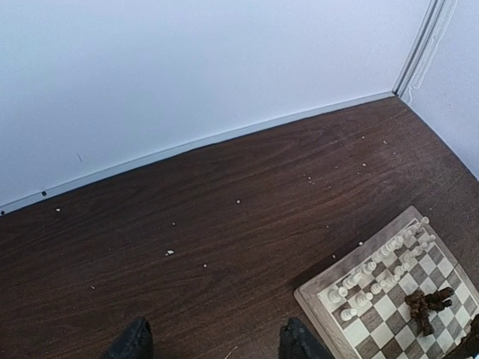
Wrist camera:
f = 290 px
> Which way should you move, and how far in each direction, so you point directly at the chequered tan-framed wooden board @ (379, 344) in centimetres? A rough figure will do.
22 cm to the right; 24 cm down
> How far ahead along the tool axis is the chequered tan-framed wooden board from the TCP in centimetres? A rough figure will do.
13 cm
